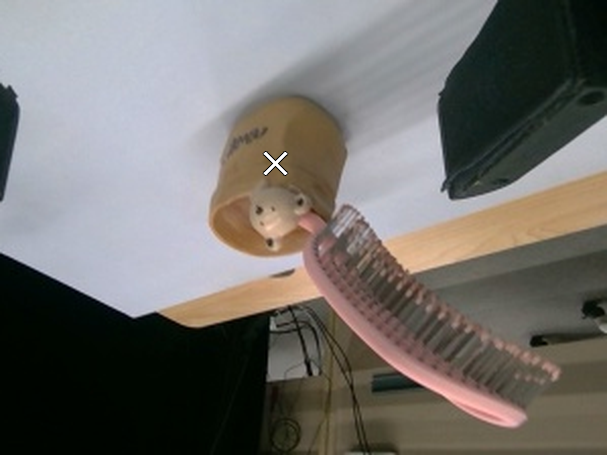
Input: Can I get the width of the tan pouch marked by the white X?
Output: 74 mm
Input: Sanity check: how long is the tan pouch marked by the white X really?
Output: 106 mm
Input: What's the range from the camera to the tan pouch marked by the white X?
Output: 251 mm
